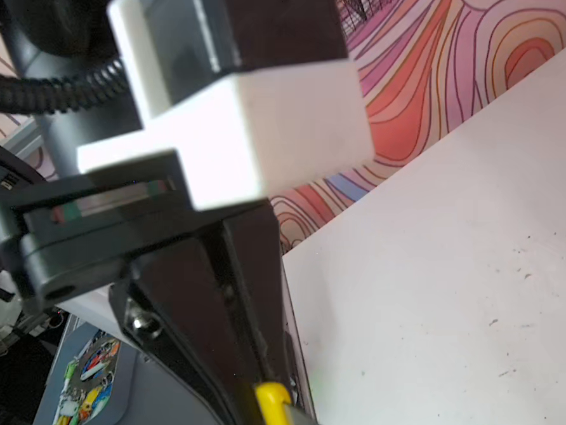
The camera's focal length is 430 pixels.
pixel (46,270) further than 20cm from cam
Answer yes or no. No.
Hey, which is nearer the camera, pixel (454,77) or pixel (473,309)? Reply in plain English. Between pixel (473,309) and pixel (454,77), the nearer to the camera turns out to be pixel (473,309).
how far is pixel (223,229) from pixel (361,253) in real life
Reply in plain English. The distance of pixel (361,253) from pixel (223,229) is about 52.0cm.
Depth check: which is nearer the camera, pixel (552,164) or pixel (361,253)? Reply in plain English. Of pixel (552,164) and pixel (361,253), the shallower in depth is pixel (552,164).
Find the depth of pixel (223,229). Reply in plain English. Pixel (223,229) sits 14.3cm from the camera.
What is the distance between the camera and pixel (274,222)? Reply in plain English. From where the picture was taken, pixel (274,222) is about 15.2cm away.
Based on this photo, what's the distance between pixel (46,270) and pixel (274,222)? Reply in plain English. The real-world distance between pixel (46,270) and pixel (274,222) is approximately 6.6cm.
